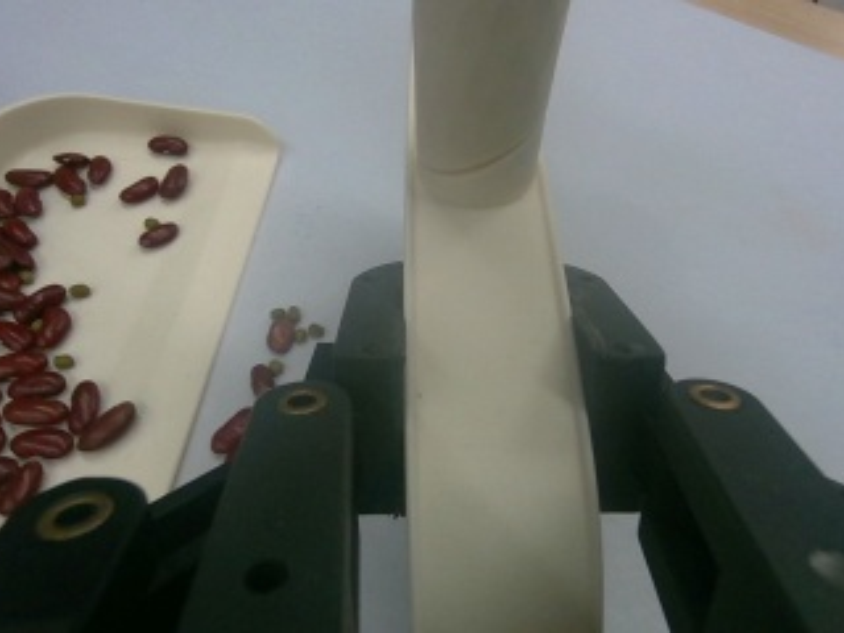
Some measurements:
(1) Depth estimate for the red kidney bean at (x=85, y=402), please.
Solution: Approx. 17.1cm.
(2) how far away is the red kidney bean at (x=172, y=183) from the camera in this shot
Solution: Approx. 22.3cm.
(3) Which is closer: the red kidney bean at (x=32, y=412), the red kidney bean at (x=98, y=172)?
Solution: The red kidney bean at (x=32, y=412).
